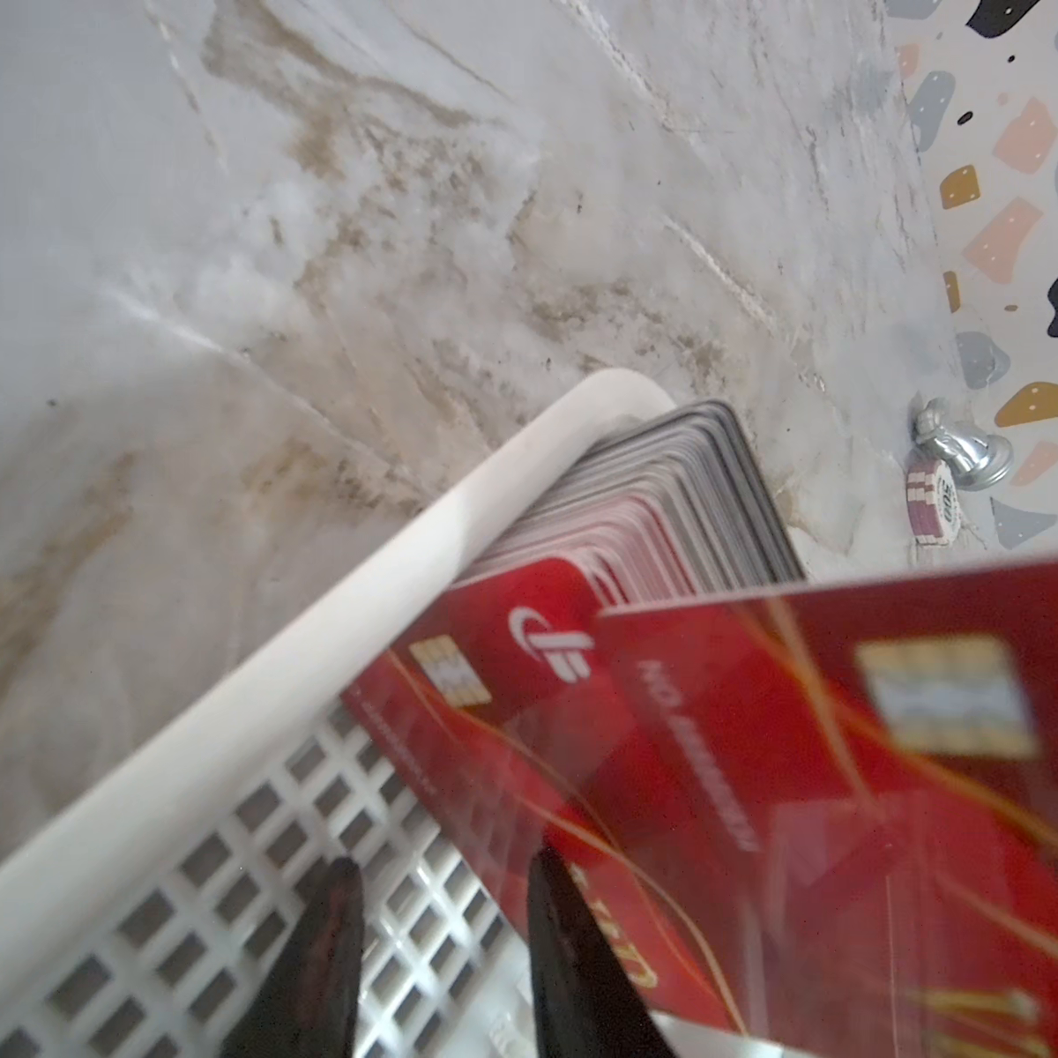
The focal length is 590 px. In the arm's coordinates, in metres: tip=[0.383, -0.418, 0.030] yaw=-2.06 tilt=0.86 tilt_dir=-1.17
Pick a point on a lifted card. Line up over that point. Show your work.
Lifted card: at (983, 778)
Spot straight below the gripper: (400, 879)
Offset right in the picture ≈ 0.004 m
Offset up in the picture ≈ 0.026 m
Picture right, in the arm's axes = (cos(yaw), sin(yaw)) = (cos(-2.06), sin(-2.06)) = (-0.470, -0.883)
Picture up, in the arm's axes = (-sin(yaw), cos(yaw)) = (0.883, -0.470)
Move = offset right × picture right + offset up × picture up = 0.004 × (-0.470, -0.883) + 0.026 × (0.883, -0.470) = (0.021, -0.016) m
Target = tip + move = (0.383, -0.418) + (0.021, -0.016) = (0.404, -0.434) m
Length of the move = √(0.021² + (-0.016)²) = 0.026 m
Lined up before the move (within 0.02 m)? 0.026 ≥ 0.02, so no
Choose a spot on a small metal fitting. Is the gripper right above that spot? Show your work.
Small metal fitting: at (965, 448)
Spot straight below the gripper: (400, 879)
Offset right in the picture ≈ 0.317 m
Offset up in the picture ≈ 0.130 m
Picture right, in the arm's axes = (cos(yaw), sin(yaw)) = (cos(-2.06), sin(-2.06)) = (-0.470, -0.883)
Picture up, in the arm's axes = (-sin(yaw), cos(yaw)) = (0.883, -0.470)
Move = offset right × picture right + offset up × picture up = 0.317 × (-0.470, -0.883) + 0.130 × (0.883, -0.470) = (-0.034, -0.341) m
Target = tip + move = (0.383, -0.418) + (-0.034, -0.341) = (0.349, -0.759) m
Length of the move = √((-0.034)² + (-0.341)²) = 0.343 m
Lined up (within 0.02 m)? 0.343 ≥ 0.02, so no
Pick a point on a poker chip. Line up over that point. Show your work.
Poker chip: at (934, 503)
Spot straight below the gripper: (400, 879)
Offset right in the picture ≈ 0.283 m
Offset up in the picture ≈ 0.100 m
Picture right, in the arm's axes = (cos(yaw), sin(yaw)) = (cos(-2.06), sin(-2.06)) = (-0.470, -0.883)
Picture up, in the arm's axes = (-sin(yaw), cos(yaw)) = (0.883, -0.470)
Move = offset right × picture right + offset up × picture up = 0.283 × (-0.470, -0.883) + 0.100 × (0.883, -0.470) = (-0.045, -0.297) m
Target = tip + move = (0.383, -0.418) + (-0.045, -0.297) = (0.338, -0.715) m
Length of the move = √((-0.045)² + (-0.297)²) = 0.300 m
Lined up before the move (within 0.02 m)? 0.300 ≥ 0.02, so no
